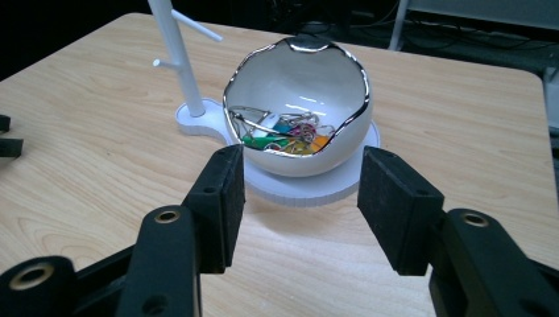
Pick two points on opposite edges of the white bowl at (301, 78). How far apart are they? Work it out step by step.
Actual size ~ 13.0 cm
Edges: (282, 39), (316, 174)
Apparent size = sqrt((316 - 282)**2 + (174 - 39)**2) = 139 px
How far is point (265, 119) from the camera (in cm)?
29.9
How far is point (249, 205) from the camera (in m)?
0.286
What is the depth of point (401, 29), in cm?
147.7
